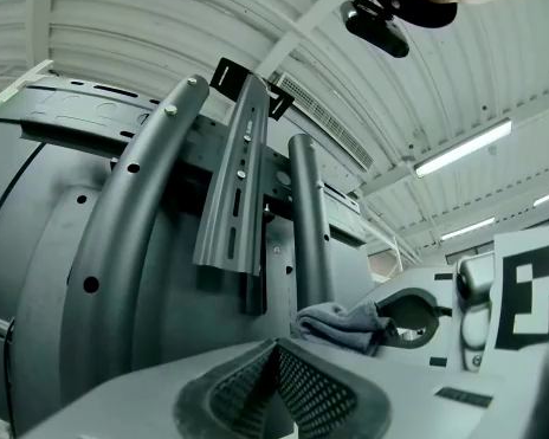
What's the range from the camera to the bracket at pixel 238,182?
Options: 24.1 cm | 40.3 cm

24.1 cm

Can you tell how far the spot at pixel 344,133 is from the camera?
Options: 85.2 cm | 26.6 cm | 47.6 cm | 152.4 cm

152.4 cm

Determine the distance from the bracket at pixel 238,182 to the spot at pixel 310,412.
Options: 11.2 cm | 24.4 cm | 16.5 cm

24.4 cm

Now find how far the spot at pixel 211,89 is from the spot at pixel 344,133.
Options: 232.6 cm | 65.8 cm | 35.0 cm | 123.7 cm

123.7 cm

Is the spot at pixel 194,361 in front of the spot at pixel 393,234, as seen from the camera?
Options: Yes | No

Yes

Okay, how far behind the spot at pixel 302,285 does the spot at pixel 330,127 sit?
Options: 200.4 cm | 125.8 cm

125.8 cm

